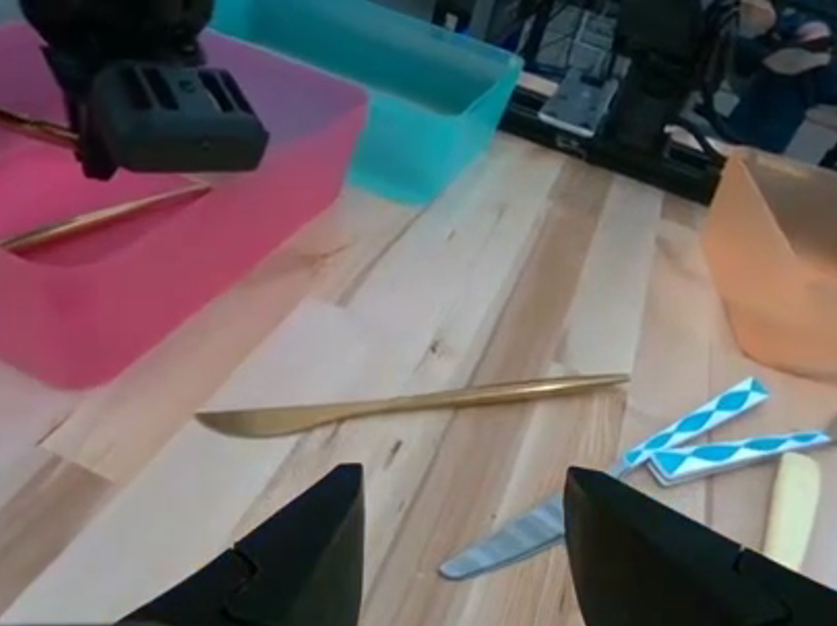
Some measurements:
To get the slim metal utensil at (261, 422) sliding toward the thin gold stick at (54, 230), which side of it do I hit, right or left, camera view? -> right
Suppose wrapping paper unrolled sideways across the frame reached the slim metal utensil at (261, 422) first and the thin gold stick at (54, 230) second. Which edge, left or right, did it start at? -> right
